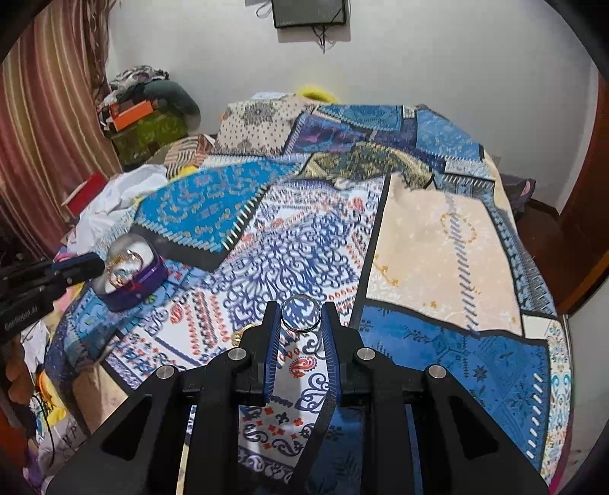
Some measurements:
the surface at x=361, y=302 depth (millimeters) ... 163
the surface at x=311, y=130 depth (from camera) (millimeters) ... 571
camera distance the surface at x=272, y=167 minus the surface at x=314, y=253 (millimeters) ... 237
